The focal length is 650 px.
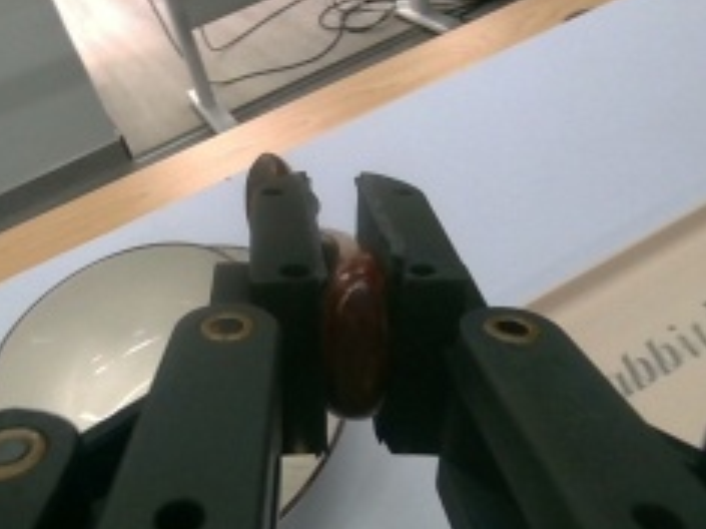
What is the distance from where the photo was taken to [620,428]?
0.211 feet

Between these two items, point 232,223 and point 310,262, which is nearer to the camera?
point 310,262

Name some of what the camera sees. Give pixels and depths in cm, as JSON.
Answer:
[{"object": "brown wooden spoon", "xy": [349, 329], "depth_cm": 9.0}, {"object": "white bowl", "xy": [88, 338], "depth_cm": 28.2}]

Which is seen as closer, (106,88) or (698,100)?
(698,100)

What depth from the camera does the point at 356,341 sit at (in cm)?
9.1

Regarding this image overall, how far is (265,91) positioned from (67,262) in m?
1.71

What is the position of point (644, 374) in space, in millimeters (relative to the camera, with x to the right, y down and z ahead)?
(121, 46, 286)

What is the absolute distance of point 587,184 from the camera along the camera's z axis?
1.271 ft

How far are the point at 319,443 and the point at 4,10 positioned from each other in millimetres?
1729

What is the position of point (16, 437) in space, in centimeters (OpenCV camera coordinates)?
(-3.2, 1.7, 6.0)

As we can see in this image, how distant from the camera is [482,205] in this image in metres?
0.39

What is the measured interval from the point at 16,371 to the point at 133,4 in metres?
3.06

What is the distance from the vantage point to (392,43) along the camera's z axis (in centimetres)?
210.2

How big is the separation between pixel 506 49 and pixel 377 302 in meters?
0.48

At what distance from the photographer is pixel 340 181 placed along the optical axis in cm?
43.0

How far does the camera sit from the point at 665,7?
525mm

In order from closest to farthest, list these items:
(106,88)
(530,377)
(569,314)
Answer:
(530,377) < (569,314) < (106,88)

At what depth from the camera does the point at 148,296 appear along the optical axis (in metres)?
0.29
